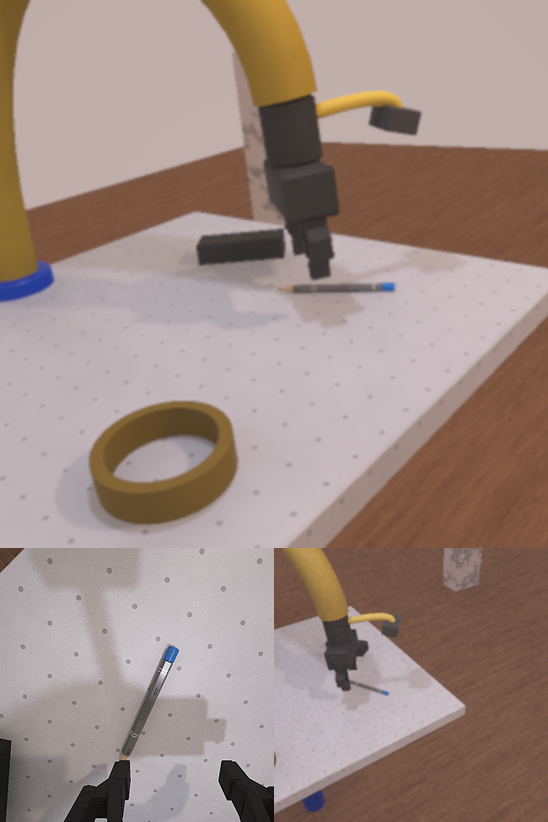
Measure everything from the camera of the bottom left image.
Q1. What's the z-distance of the pencil at (149, 701) from the camera? A rough figure will do.
A1. 16 centimetres

Q2. Straight-line distance, the pencil at (149, 701) to the spot at pixel (244, 742)? A rough figure will do.
A2. 10 centimetres

Q3. Work out which of the spot at pixel (118, 614) and the spot at pixel (244, 742) is closer to the camera.
A3. the spot at pixel (118, 614)

Q4. What's the spatial distance between the spot at pixel (122, 675) and the spot at pixel (232, 575)? A rough figure will do.
A4. 12 centimetres

Q5. What distance is there between the spot at pixel (157, 714) and the spot at pixel (114, 610)? A rough figure will do.
A5. 10 centimetres

Q6. Distance from camera to the spot at pixel (122, 675): does it exceed 40 centimetres?
A6. no

Q7. Camera-to-spot at pixel (84, 758) range? A rough figure will do.
A7. 19 centimetres

